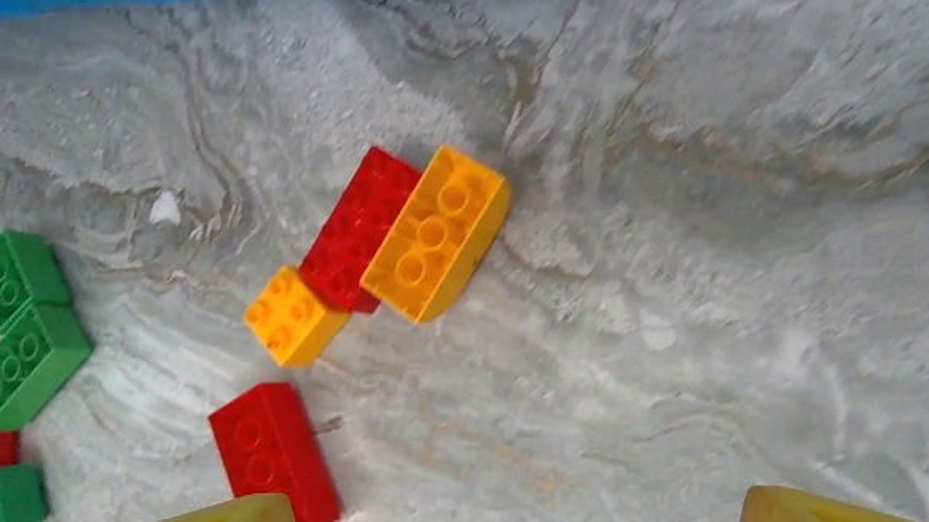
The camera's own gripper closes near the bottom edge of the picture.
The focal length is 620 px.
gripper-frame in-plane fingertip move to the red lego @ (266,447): 4.0 inches to the left; 3.8 inches down
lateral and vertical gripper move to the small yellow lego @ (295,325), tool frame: 3.6 inches to the left; 2.1 inches down
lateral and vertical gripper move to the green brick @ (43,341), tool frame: 9.3 inches to the left; 3.4 inches down
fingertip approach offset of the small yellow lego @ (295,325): 6.2 inches
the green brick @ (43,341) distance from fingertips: 12.7 inches
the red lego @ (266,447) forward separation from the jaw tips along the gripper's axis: 5.2 inches
